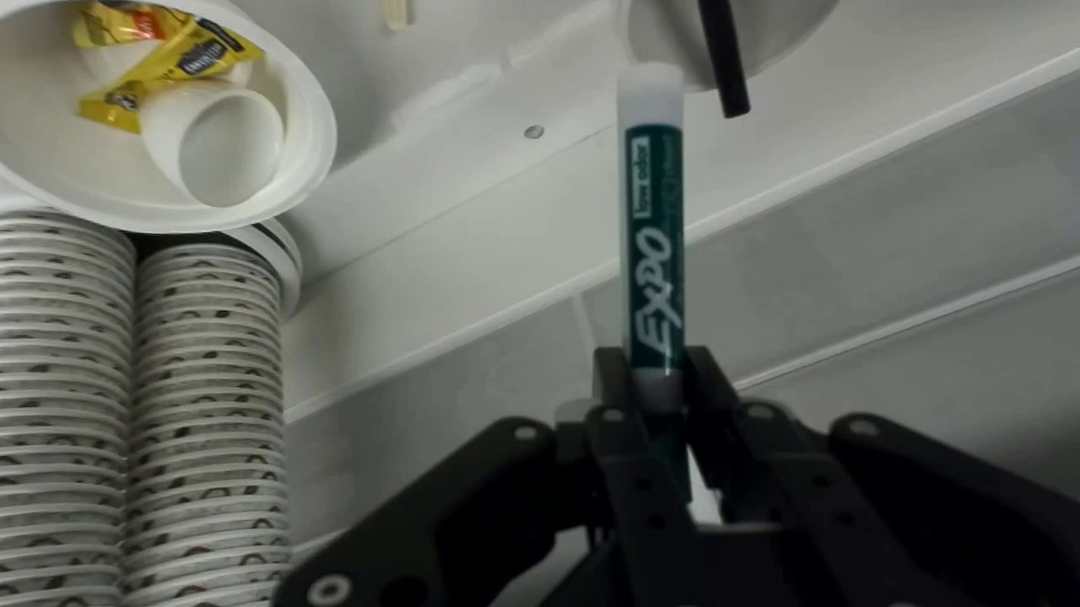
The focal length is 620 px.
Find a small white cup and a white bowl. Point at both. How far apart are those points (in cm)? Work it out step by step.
Small white cup: at (212, 123), depth ≈ 32.0 cm
White bowl: at (80, 163), depth ≈ 32.4 cm
Gap in the image plane ≈ 7.4 cm
Depth gap = 32.4 − 32.0 = 0.4 cm
Straight-line distance = √(gap in the image plane² + depth gap²) = √(7.4² + 0.4²) = 7.4 cm
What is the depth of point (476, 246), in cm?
49.0
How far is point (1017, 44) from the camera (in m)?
0.37
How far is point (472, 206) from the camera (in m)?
0.50
